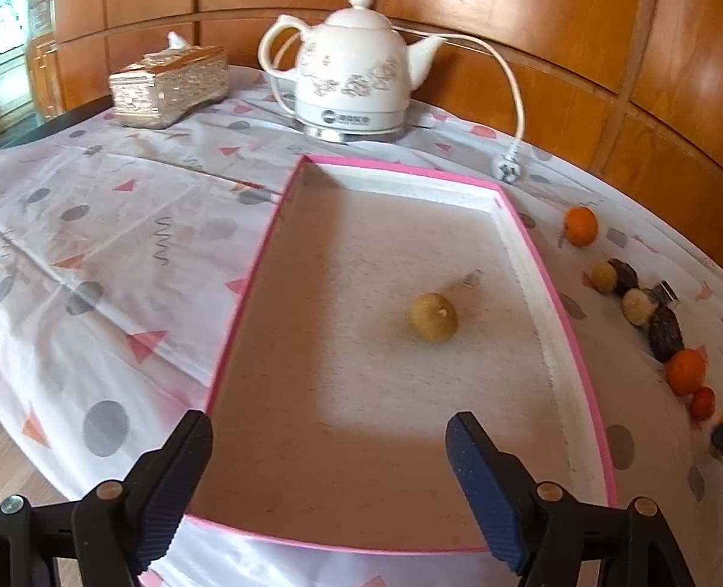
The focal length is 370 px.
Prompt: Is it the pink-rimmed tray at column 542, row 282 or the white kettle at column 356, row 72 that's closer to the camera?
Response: The pink-rimmed tray is the nearer one.

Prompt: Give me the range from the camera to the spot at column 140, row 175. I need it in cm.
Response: I'd say 33.1 centimetres.

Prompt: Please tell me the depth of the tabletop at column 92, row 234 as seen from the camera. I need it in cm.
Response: It's about 25.1 centimetres away.

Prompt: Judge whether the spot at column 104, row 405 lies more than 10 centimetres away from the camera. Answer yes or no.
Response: yes

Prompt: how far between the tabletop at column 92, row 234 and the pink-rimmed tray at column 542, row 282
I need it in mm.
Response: Best guess: 356 millimetres.

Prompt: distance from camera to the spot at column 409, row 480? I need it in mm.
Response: About 151 millimetres from the camera.

